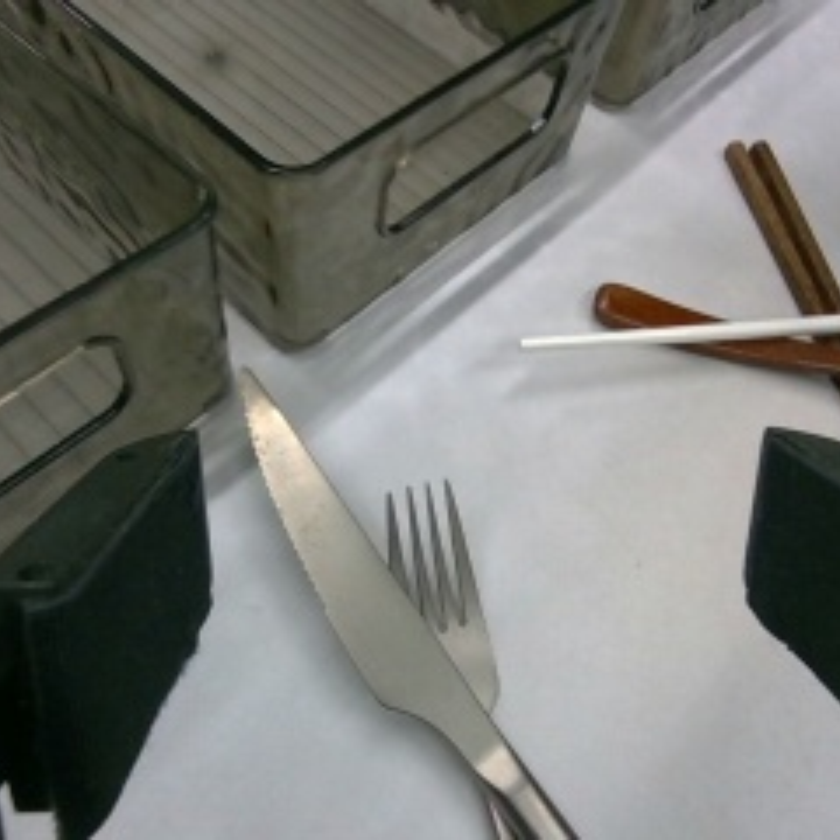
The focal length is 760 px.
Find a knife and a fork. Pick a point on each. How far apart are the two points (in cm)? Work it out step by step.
Knife: pixel (400, 659), depth ≈ 18.7 cm
Fork: pixel (442, 586), depth ≈ 20.8 cm
Difference in the image plane ≈ 1.7 cm
Depth difference = 20.8 - 18.7 = 2.1 cm
Distance = sqrt(difference in the image plane^2 + depth difference^2) = sqrt(1.7^2 + 2.1^2) = 2.7 cm
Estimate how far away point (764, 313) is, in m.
0.274
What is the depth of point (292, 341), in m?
0.236
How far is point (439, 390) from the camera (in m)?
0.242
